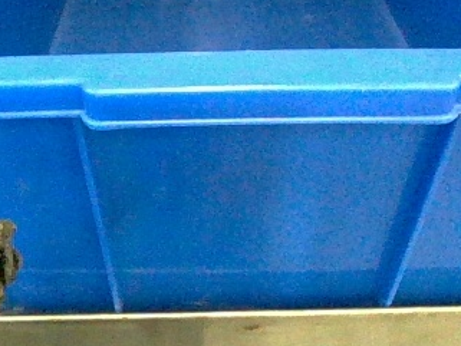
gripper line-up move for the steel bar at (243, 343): Right 1.4 cm, down 16.7 cm.
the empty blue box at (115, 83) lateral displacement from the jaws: Left 3.4 cm.
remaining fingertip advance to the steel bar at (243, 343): 11.6 cm.
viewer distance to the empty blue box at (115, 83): 17.7 cm.
